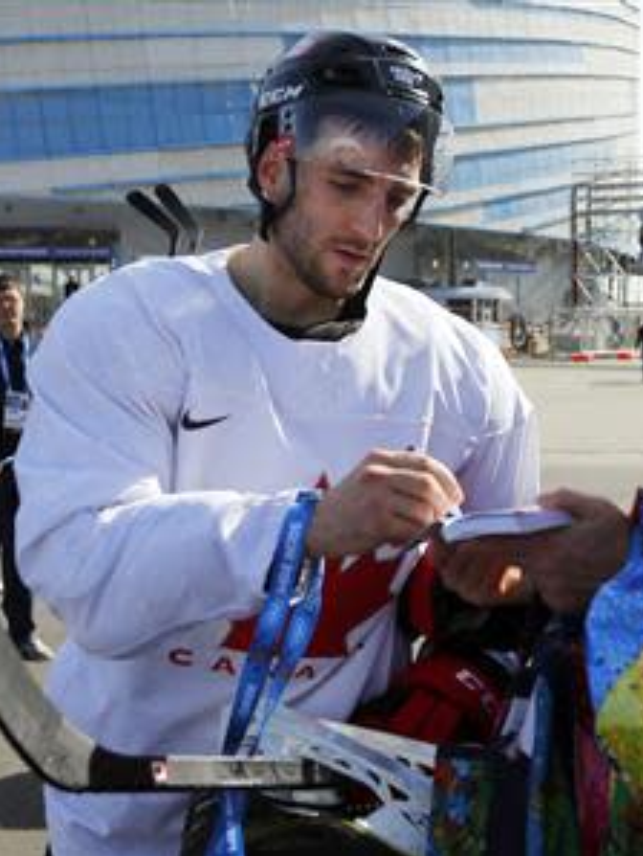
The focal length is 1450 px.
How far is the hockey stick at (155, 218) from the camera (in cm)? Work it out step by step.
Endpoints: (127, 191), (176, 253)
Physical size ≈ 18.3 cm
Size in pixels = sqrt((176 - 127)^2 + (253 - 191)^2) = 79 px
Distance = focal length * physical size / size in pixels = 1450 * 18.3 / 79 = 335.9 cm
